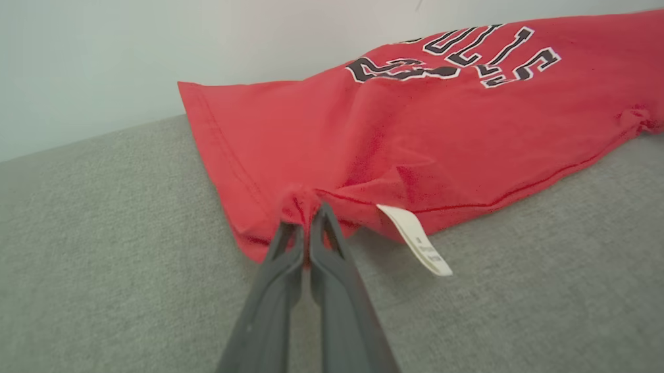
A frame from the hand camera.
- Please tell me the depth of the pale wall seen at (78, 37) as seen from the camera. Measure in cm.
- Its depth is about 30.2 centimeters.
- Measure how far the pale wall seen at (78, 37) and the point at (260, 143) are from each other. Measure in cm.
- It comes to 27.4 centimeters.
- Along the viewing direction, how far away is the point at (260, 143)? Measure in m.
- 0.200 meters, roughly.
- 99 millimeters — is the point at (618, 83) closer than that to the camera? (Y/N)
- N
